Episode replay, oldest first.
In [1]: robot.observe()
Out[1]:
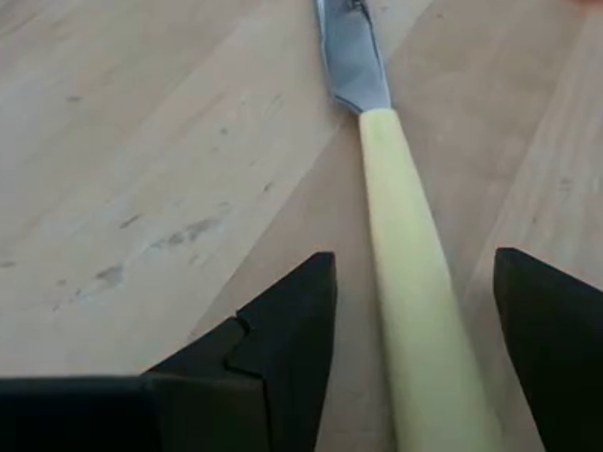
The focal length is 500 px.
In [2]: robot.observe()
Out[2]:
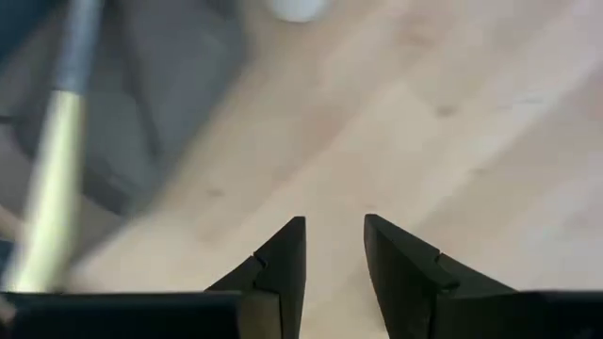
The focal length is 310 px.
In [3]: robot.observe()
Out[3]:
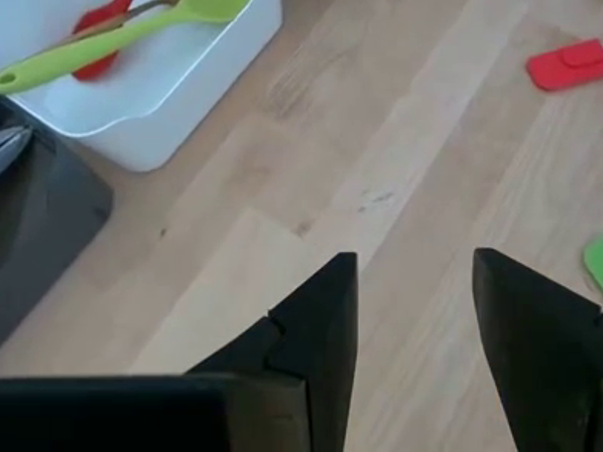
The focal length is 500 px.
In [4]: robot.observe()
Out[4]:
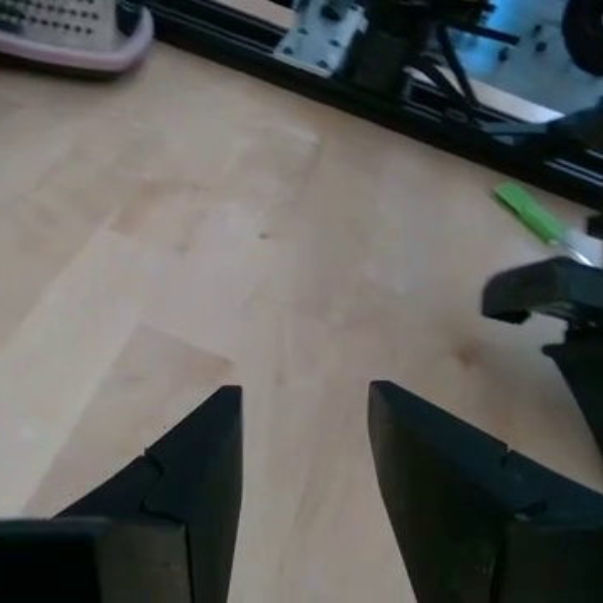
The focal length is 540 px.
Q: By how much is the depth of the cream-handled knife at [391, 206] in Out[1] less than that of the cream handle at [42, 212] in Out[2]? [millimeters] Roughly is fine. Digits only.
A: 118
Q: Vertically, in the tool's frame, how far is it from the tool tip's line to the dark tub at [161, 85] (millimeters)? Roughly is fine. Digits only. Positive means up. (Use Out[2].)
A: 40
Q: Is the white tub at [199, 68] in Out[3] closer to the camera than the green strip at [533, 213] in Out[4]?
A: yes
